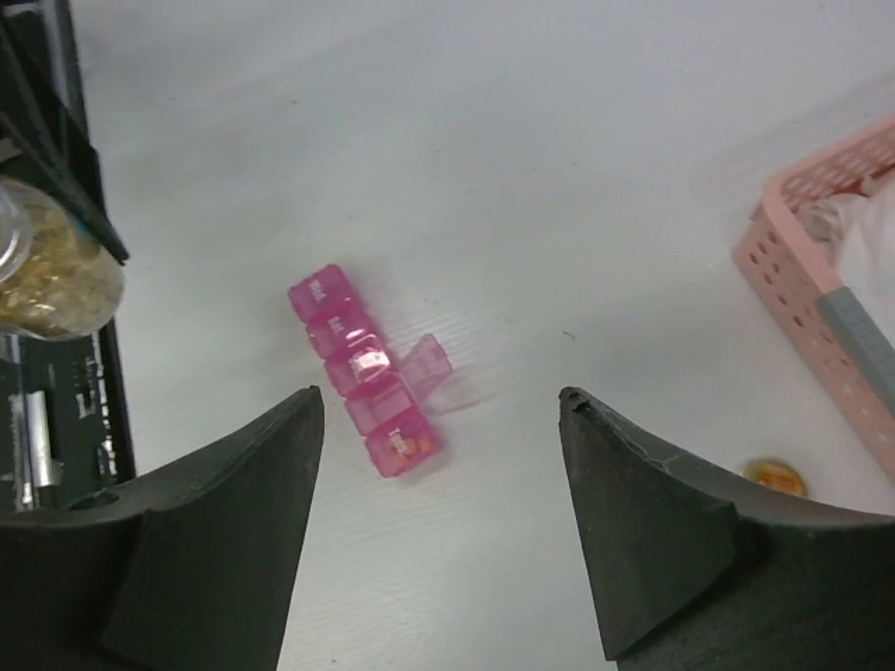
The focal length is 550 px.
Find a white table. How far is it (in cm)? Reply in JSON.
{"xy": [420, 139], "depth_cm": 40.5}
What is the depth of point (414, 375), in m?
0.328
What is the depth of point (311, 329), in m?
0.352
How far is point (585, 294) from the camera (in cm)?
35.6
